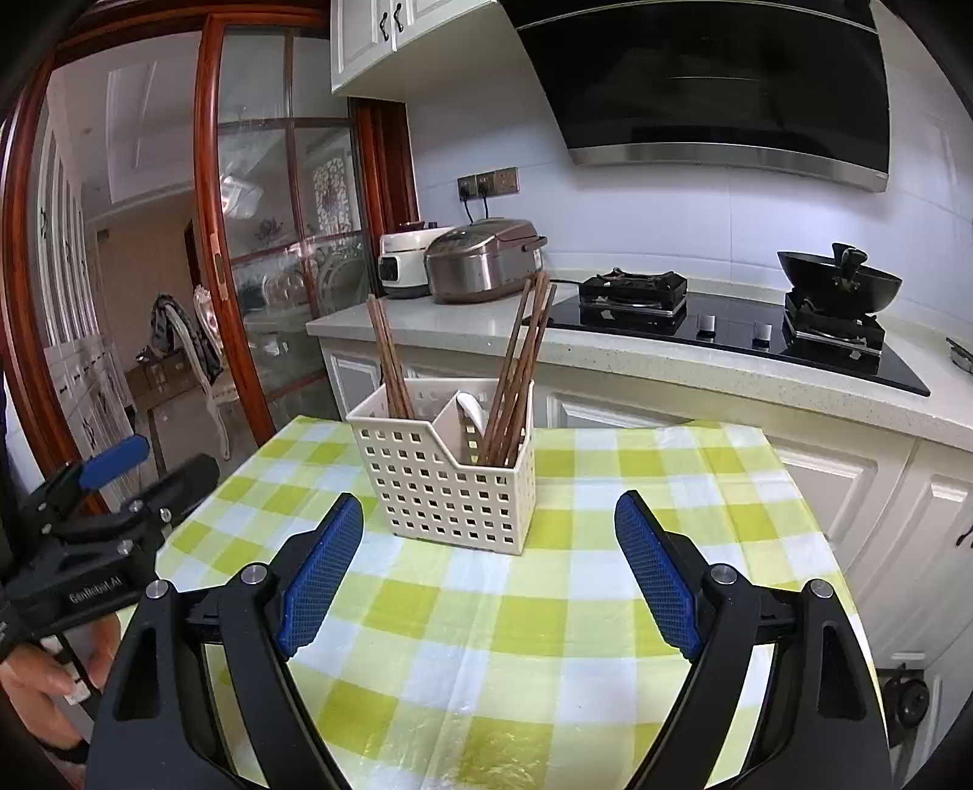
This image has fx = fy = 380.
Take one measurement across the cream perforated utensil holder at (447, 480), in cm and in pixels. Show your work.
True span ≈ 16.1 cm
Edge pixels: (440, 542), (441, 378)
Span in the image = sqrt((441 - 440)^2 + (542 - 378)^2) = 164 px
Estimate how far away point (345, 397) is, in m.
1.183
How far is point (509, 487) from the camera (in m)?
0.292
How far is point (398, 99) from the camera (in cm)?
112.0
